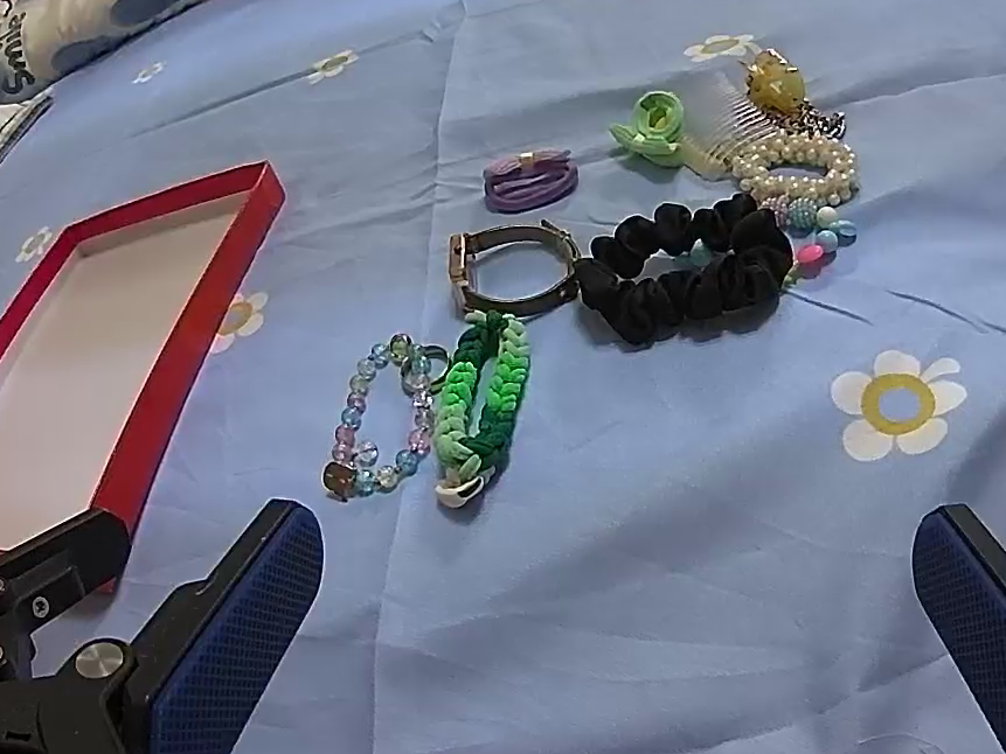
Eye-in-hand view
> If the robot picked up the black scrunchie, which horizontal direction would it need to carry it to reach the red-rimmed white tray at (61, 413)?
Left.
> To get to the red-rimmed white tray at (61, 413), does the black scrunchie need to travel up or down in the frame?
Down.
